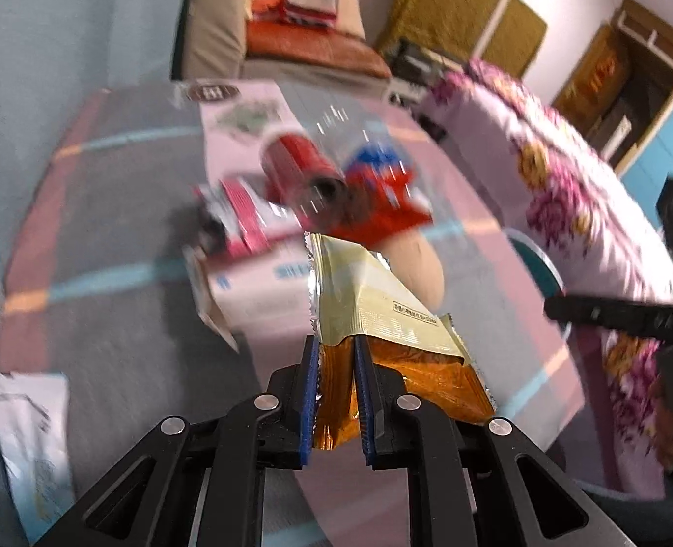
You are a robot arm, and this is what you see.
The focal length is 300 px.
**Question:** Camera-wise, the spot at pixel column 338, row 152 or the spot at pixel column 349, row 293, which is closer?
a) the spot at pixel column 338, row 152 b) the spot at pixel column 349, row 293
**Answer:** b

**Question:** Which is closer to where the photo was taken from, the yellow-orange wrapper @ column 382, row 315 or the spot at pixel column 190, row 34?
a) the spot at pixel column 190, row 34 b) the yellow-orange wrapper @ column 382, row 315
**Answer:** b

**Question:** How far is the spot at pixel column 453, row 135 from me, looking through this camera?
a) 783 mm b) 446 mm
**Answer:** a

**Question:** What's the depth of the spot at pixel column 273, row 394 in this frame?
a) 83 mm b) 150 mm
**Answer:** a

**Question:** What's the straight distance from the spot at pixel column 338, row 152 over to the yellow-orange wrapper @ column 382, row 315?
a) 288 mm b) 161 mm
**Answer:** a

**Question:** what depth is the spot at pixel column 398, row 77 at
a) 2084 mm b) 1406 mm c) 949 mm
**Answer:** b

